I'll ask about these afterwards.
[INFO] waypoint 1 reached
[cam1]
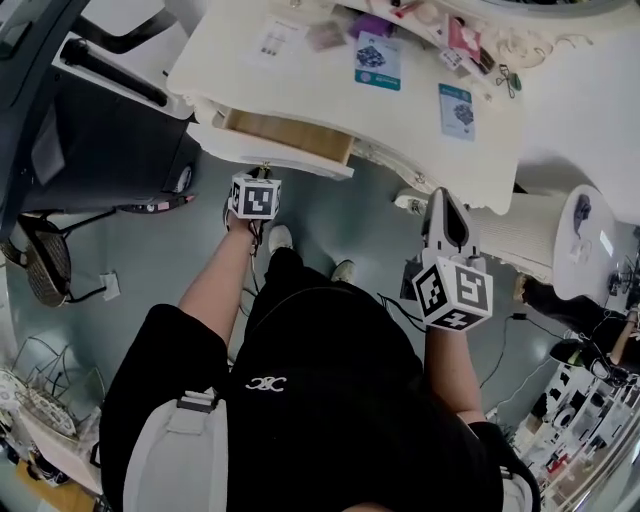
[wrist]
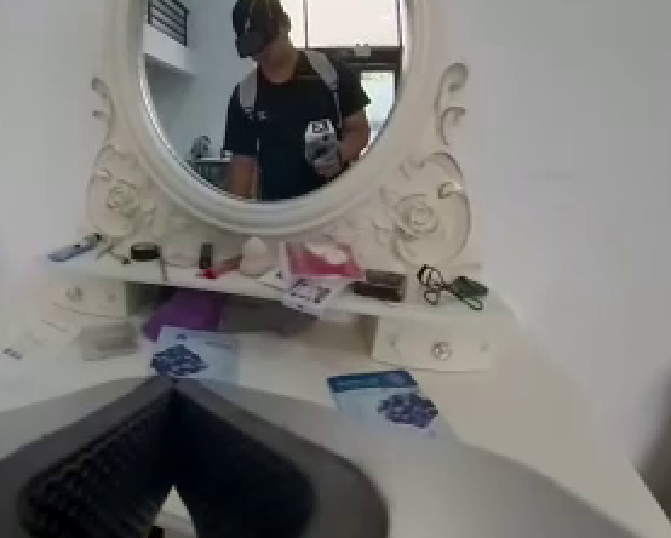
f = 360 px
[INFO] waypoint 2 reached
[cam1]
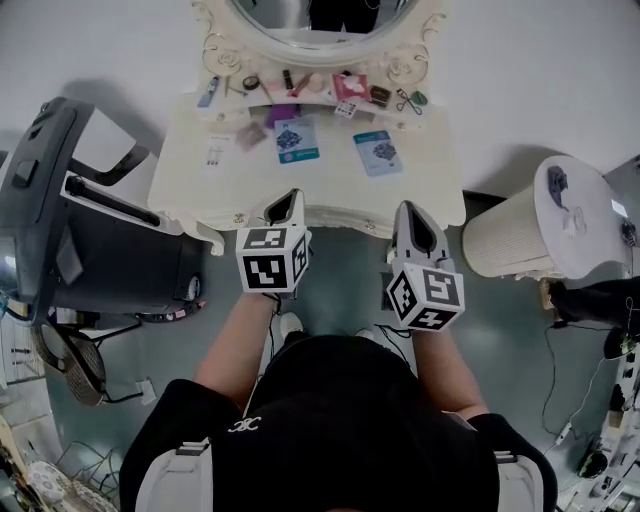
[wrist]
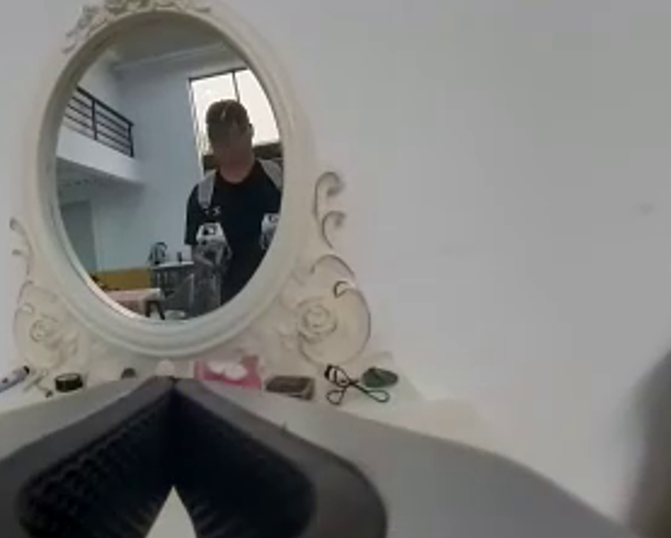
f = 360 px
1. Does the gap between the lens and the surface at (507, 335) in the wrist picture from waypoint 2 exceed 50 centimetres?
yes
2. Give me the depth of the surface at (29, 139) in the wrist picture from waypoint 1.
51.2 centimetres or so.
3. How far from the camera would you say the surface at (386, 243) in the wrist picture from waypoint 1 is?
The camera is 59.3 centimetres from the surface at (386, 243) in the wrist picture from waypoint 1.
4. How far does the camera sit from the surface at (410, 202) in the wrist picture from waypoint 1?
The surface at (410, 202) in the wrist picture from waypoint 1 sits about 57.2 centimetres away.
